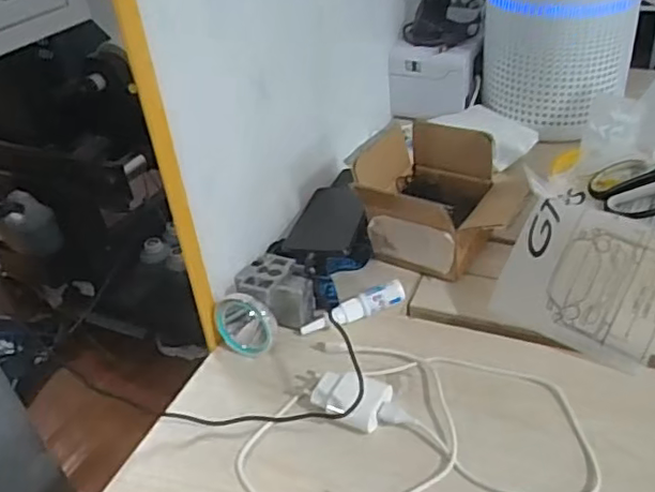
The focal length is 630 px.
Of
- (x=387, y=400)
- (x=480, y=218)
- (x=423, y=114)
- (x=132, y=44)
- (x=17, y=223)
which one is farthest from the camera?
(x=17, y=223)

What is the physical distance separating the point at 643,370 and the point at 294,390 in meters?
0.30

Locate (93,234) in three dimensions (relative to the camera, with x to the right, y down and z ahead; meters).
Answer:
(-0.620, -0.031, 1.734)

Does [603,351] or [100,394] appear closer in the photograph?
[603,351]

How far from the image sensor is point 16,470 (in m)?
0.62

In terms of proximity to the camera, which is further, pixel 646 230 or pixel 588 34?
pixel 588 34

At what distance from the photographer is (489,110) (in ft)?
2.86

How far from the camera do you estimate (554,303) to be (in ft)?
1.78

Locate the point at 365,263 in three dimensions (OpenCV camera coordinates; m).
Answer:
(0.041, 0.018, 0.667)

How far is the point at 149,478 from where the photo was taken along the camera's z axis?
0.48m

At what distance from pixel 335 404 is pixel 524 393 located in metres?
0.16

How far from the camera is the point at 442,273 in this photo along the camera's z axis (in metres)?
0.62

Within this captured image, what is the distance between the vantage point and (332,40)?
2.340 ft

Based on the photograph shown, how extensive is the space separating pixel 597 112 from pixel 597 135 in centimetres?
2.8

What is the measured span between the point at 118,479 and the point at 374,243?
32.9 cm

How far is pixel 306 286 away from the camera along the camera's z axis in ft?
1.95

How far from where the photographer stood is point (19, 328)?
1.79m

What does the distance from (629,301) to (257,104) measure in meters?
0.39

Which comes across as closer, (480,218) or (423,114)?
(480,218)

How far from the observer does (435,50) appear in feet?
2.90

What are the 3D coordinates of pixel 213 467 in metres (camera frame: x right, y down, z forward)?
(-0.086, 0.169, 0.486)

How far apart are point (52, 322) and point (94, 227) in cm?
30.5

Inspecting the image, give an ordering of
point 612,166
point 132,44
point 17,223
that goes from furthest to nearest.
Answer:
1. point 17,223
2. point 612,166
3. point 132,44
